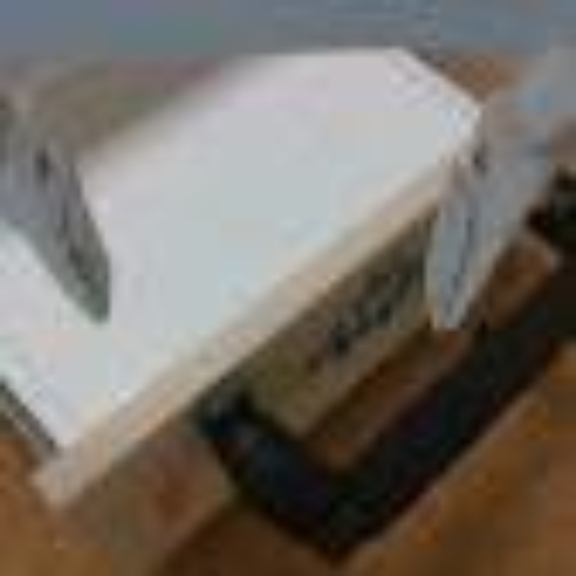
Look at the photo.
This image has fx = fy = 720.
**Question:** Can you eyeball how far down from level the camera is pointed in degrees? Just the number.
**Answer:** 61

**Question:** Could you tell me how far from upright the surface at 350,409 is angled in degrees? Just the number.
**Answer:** 90

